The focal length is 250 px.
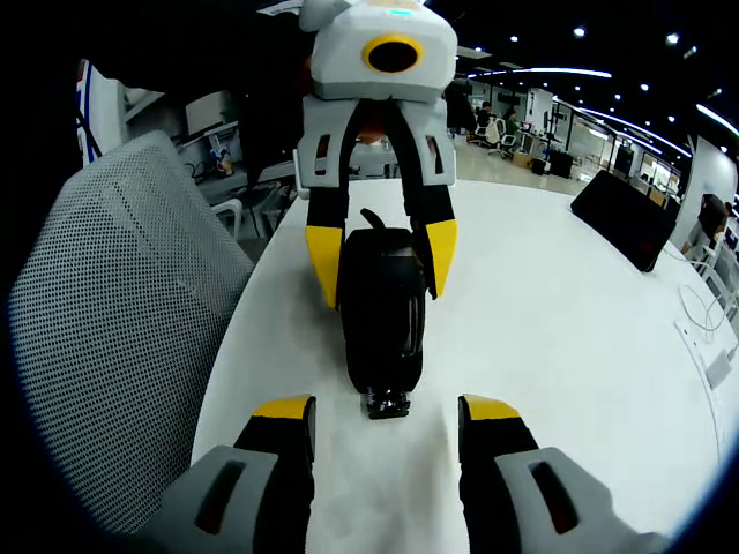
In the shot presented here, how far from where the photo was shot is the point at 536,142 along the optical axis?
3.311 metres

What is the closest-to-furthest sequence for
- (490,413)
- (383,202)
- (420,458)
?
(490,413)
(420,458)
(383,202)

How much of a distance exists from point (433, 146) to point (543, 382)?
7.07 inches

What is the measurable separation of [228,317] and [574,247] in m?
0.461

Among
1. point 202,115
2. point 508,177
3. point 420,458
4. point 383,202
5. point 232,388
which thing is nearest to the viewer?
point 420,458

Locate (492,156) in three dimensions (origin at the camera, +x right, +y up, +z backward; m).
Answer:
(2.078, 2.336, -3.713)

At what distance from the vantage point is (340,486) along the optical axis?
0.101m

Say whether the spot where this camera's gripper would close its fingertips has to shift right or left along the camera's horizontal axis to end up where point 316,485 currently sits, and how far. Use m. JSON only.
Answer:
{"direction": "left", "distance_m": 0.039}

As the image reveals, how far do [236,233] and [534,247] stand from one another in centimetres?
114.5

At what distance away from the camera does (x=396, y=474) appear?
0.348ft

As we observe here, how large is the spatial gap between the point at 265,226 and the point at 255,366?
4.037 feet

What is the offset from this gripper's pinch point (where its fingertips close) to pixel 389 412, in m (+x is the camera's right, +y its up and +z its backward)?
(0.002, -0.012, -0.002)

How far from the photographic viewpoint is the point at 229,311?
0.220 metres

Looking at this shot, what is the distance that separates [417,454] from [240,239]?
126.8 centimetres

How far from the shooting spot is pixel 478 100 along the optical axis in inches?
156.24

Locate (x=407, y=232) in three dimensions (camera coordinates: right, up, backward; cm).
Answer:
(1.6, 2.9, -13.8)

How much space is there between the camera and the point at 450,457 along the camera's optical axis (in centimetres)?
11.2

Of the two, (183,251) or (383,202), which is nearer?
(183,251)

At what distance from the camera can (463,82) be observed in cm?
382.3

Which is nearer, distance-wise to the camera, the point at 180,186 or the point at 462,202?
the point at 180,186

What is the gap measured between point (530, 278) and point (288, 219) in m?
0.335

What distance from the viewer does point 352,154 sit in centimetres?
87.0

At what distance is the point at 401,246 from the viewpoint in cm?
12.4

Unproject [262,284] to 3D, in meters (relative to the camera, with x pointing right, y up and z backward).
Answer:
(-0.120, -0.001, -0.234)

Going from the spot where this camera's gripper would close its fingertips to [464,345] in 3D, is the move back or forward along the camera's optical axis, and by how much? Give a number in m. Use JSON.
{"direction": "forward", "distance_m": 0.047}

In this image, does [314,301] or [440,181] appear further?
[314,301]

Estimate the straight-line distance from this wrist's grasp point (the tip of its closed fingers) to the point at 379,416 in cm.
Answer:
1.7
